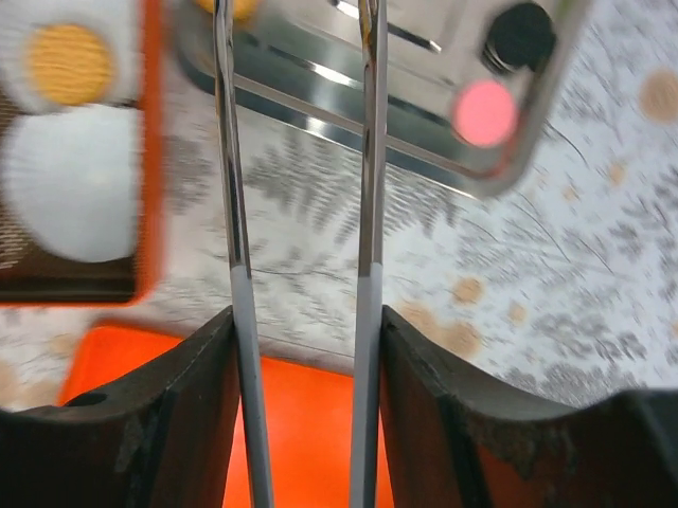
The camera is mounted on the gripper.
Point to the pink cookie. [485, 112]
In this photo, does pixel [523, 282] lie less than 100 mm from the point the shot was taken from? no
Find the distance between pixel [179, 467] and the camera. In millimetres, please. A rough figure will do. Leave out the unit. 77
